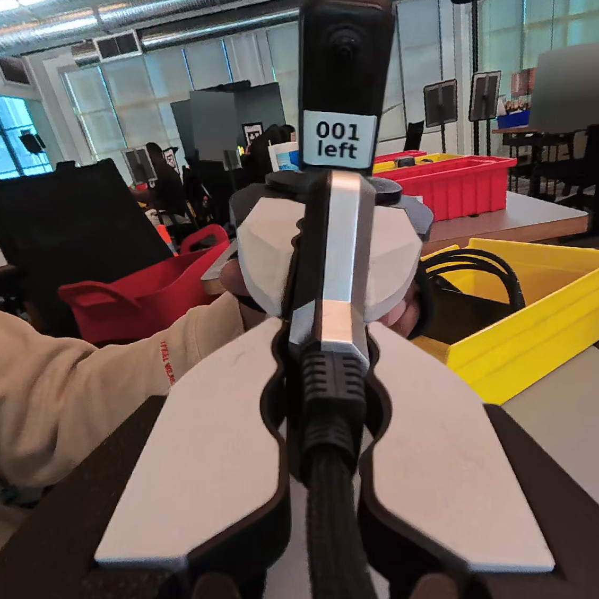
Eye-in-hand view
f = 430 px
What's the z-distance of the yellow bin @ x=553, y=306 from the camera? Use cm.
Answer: The camera is 39.3cm from the yellow bin @ x=553, y=306.
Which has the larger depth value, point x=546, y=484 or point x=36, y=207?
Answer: Farther: point x=36, y=207
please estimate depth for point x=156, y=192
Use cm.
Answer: It's 441.4cm away.
